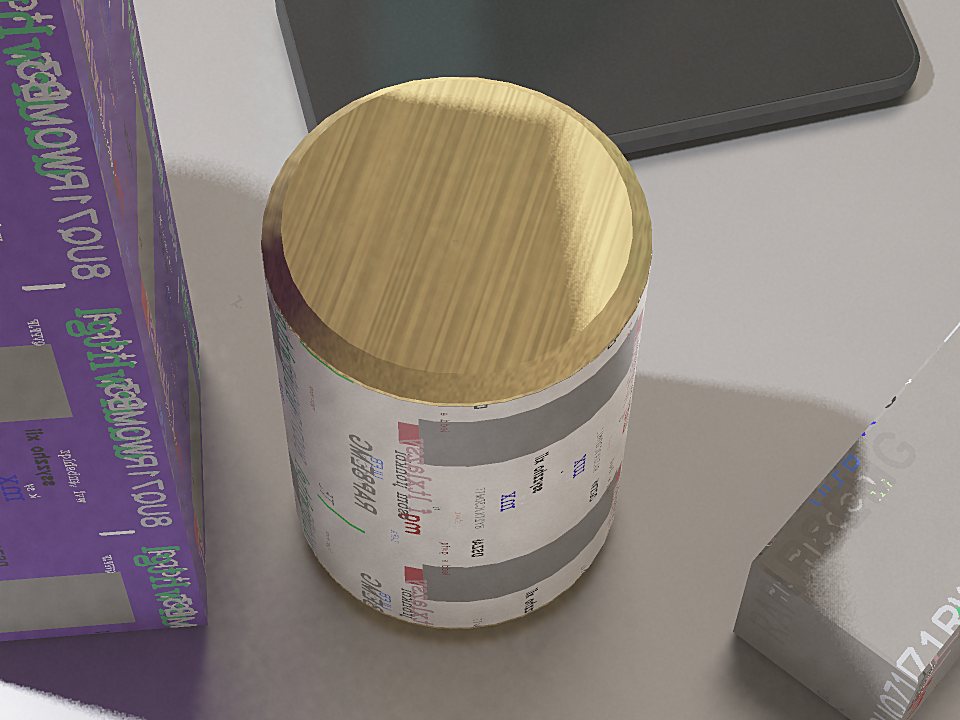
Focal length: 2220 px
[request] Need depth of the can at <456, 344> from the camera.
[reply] 40.4cm
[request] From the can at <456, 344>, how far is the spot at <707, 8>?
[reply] 20.1cm
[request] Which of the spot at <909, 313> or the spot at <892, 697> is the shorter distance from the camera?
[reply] the spot at <892, 697>
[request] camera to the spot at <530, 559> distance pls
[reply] 46.7cm
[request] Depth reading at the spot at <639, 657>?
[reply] 49.2cm
